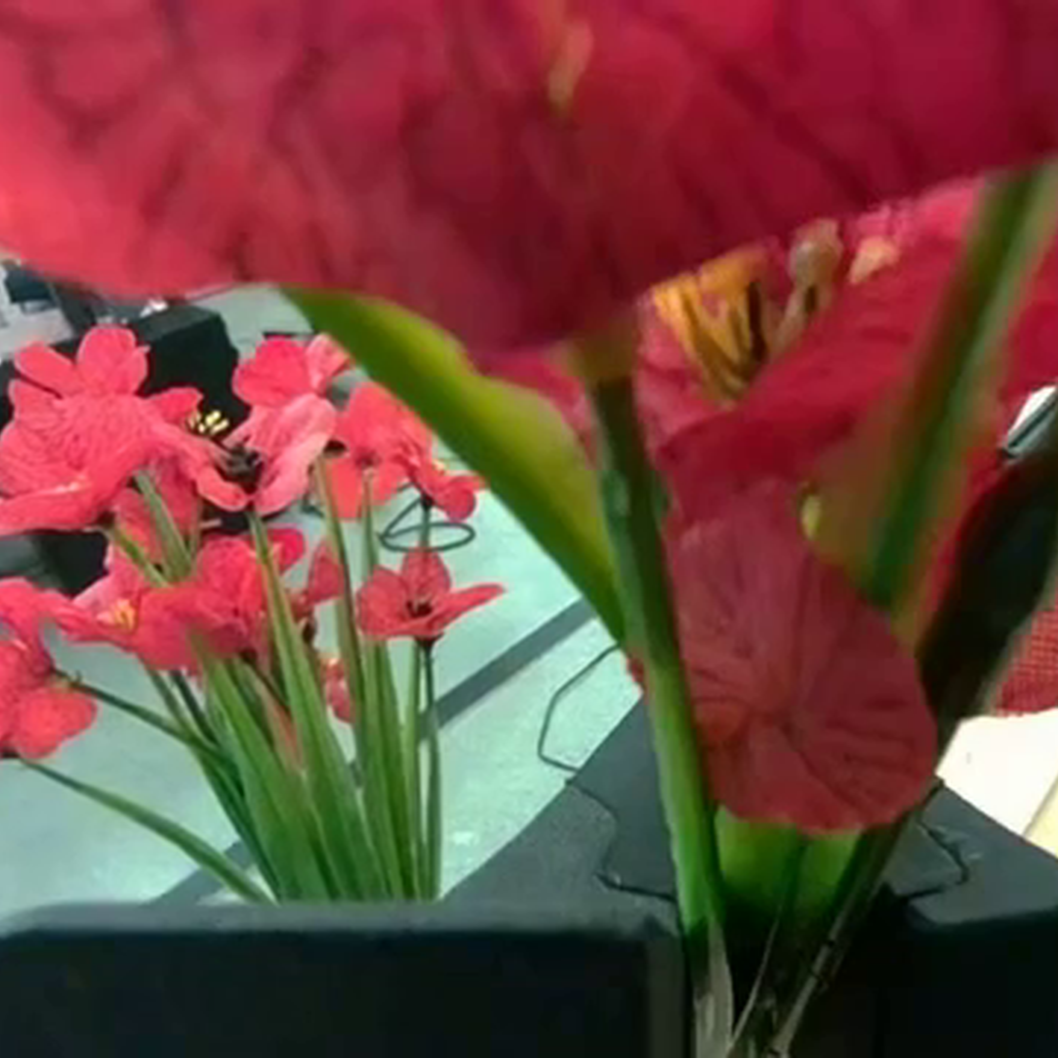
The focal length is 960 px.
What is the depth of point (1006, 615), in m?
0.07
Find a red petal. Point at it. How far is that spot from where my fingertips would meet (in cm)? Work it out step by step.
Where the fingertips would meet: pixel (728, 704), depth ≈ 11.0 cm
Red petal: pixel (818, 733), depth ≈ 6.4 cm
Ahead = object depth - fingertip depth = 6.4 - 11.0 = -4.6 cm
Right of the fingertips ≈ 0.2 cm
Down from the fingertips ≈ -0.6 cm
Total distance = sqrt(ahead^2 + right^2 + down^2) = sqrt((-4.6)^2 + 0.2^2 + (-0.6)^2) = 4.6 cm
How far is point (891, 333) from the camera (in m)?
0.06
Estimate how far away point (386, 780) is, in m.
0.21
